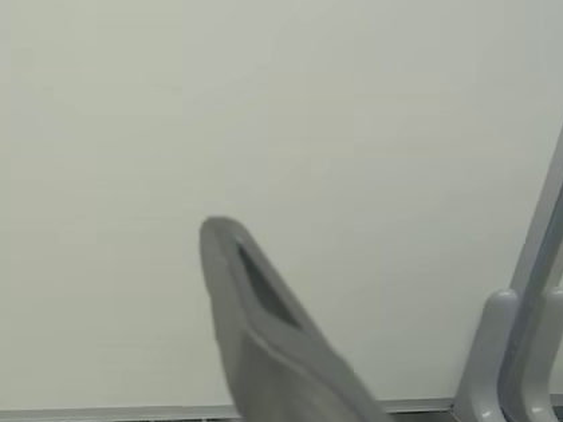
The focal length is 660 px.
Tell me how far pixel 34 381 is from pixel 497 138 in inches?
23.21

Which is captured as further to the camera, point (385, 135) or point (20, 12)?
point (385, 135)

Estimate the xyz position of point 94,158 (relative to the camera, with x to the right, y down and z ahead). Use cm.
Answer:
(-18.6, -5.4, 64.5)

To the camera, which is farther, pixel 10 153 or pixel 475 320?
pixel 475 320

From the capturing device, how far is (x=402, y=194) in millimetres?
794

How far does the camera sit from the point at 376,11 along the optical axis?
69.5 cm

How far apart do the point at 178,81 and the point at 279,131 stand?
12.4 cm

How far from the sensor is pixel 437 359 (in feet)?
3.00

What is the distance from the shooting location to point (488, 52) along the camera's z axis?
0.76 metres

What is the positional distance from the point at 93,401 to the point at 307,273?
0.964 feet

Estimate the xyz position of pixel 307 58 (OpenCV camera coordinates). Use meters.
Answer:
(0.025, -0.155, 0.688)

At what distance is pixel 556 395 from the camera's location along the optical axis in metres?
1.02

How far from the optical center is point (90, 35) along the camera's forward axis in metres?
0.60

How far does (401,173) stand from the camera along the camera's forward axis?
2.566 ft

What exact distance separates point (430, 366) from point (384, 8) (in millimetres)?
463

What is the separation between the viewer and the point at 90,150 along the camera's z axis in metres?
0.64

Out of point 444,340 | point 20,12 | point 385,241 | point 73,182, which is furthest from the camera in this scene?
point 444,340
